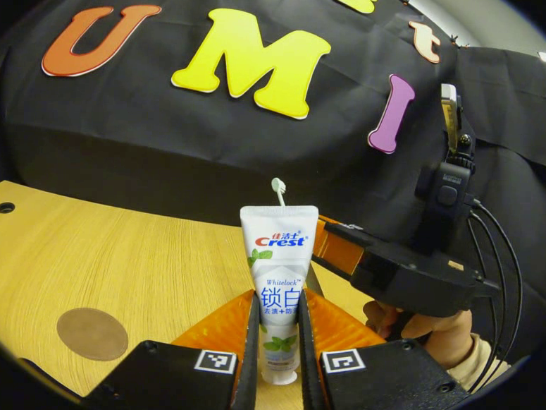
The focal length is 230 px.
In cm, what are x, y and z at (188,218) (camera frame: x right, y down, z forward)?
(-20.4, 3.7, 51.6)

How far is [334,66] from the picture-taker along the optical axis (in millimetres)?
487

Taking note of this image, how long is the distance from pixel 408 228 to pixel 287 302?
0.874m

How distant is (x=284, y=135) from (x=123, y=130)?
0.377 meters

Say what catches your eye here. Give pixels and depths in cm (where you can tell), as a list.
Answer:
- white toothpaste tube (279, 274): 12.3 cm
- wooden table (129, 274): 27.7 cm
- brown round coaster (92, 334)

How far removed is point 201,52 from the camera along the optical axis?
1.220 feet

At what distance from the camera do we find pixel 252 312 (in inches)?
4.40

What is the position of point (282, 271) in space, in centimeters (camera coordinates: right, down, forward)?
(0.5, 4.3, 12.3)

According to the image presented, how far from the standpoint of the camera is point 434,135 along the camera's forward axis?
679 mm

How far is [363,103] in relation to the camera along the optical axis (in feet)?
1.819

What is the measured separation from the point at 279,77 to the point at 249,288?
1.707ft

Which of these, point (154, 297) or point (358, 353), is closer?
point (358, 353)

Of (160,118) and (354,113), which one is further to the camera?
(354,113)

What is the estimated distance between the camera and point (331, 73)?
493 millimetres

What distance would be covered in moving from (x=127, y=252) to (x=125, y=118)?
0.303m

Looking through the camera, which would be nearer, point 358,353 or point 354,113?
point 358,353

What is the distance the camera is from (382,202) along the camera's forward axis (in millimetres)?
707

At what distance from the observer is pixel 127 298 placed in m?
0.231
